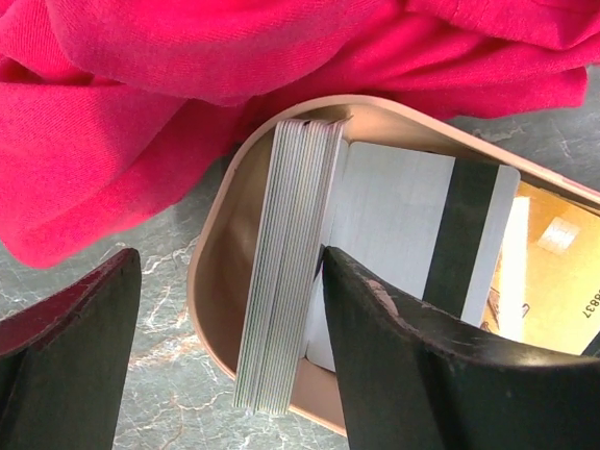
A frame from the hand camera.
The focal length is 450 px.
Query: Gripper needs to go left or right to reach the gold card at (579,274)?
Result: Right.
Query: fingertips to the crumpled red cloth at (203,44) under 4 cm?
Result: No.
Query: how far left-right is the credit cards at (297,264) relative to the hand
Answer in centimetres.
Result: 1.9 cm right.
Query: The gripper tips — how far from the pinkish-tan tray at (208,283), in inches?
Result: 0.5 in.
